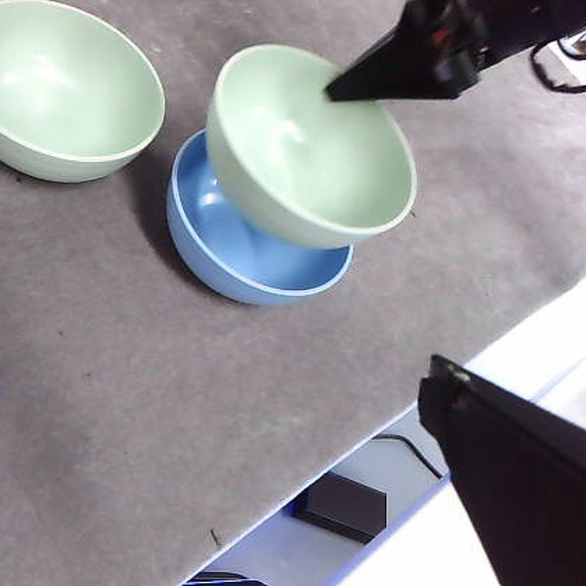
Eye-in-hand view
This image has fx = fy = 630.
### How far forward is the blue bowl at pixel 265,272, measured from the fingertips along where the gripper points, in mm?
302 mm from the fingertips.

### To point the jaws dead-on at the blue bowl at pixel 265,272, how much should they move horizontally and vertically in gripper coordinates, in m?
Shift 0.038 m to the right and 0.100 m down.

